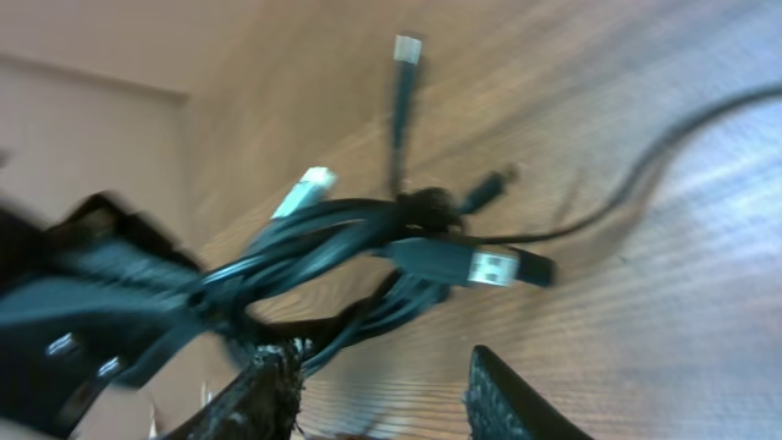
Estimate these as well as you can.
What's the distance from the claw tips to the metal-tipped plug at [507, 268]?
Around 2.2 inches to the metal-tipped plug at [507, 268].
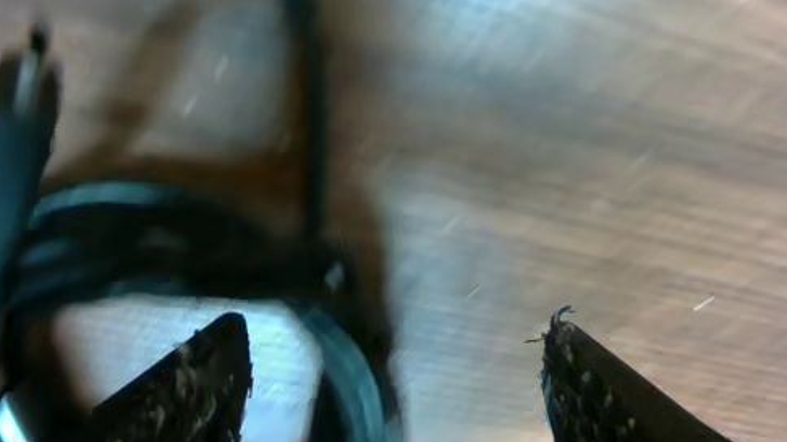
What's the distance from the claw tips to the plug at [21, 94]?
Around 3.4 inches to the plug at [21, 94].
